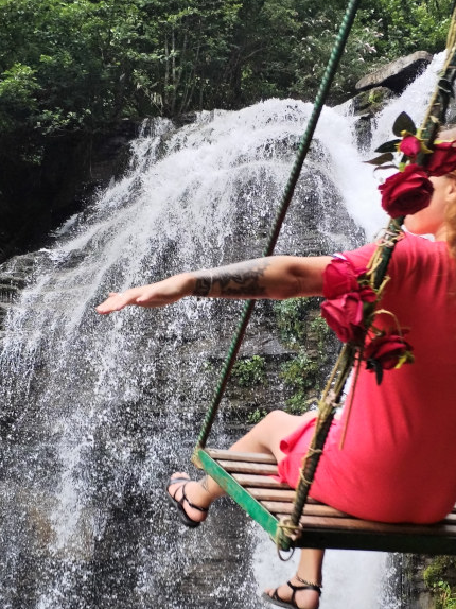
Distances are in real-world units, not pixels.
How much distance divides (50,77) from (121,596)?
8130 mm

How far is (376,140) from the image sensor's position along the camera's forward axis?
1305cm

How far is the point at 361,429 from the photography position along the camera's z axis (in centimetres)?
245

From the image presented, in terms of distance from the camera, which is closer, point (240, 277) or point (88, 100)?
point (240, 277)

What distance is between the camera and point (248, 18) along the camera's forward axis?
16.2 metres

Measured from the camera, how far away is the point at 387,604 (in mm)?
6552

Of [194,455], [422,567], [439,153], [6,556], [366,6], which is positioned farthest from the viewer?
[366,6]

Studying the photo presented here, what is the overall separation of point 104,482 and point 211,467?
5587 mm

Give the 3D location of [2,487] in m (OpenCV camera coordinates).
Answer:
(-2.17, 1.77, 8.26)

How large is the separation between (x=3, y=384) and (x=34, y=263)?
7.39 feet

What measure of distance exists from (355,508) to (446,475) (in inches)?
10.9

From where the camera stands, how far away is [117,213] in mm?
12271

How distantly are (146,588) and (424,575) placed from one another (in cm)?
262

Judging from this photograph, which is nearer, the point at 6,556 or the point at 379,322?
the point at 379,322

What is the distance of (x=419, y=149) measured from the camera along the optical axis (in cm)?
199

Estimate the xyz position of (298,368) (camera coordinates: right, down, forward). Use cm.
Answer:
(70, 64, 858)

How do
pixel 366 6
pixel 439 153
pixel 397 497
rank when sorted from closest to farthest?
pixel 439 153, pixel 397 497, pixel 366 6

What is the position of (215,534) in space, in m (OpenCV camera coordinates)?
(-0.11, 2.06, 7.60)

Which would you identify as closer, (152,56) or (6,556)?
(6,556)

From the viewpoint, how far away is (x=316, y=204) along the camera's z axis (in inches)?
422

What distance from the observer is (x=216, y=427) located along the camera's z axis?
8365 mm

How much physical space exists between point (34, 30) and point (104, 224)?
297 centimetres

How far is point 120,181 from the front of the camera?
43.4ft
